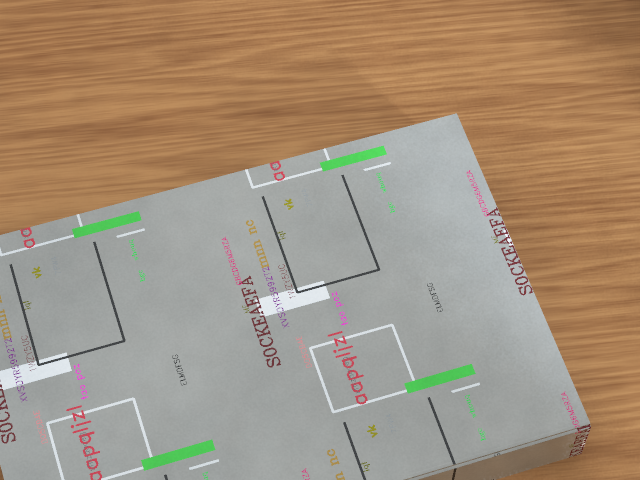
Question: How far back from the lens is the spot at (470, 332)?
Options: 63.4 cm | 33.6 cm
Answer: 63.4 cm

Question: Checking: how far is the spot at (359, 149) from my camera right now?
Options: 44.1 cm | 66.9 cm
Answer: 66.9 cm

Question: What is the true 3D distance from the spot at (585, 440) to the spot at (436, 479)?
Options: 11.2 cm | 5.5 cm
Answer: 5.5 cm

